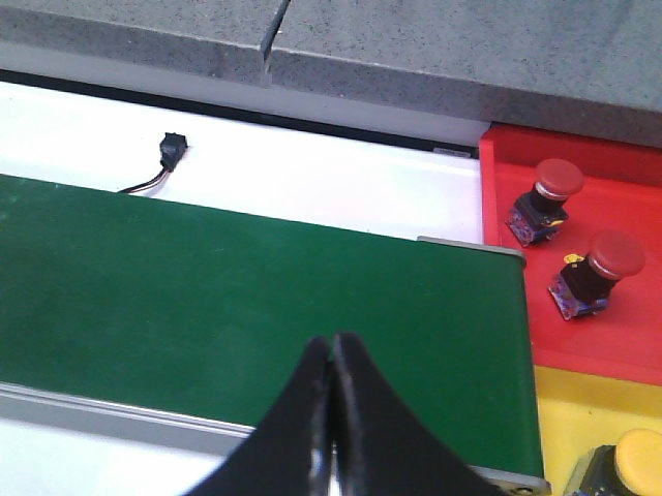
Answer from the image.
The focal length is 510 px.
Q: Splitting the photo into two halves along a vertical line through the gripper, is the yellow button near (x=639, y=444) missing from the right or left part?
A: left
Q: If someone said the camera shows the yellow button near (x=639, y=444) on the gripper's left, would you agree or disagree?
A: disagree
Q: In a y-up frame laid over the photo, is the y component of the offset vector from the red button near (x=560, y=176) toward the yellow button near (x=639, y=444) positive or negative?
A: negative
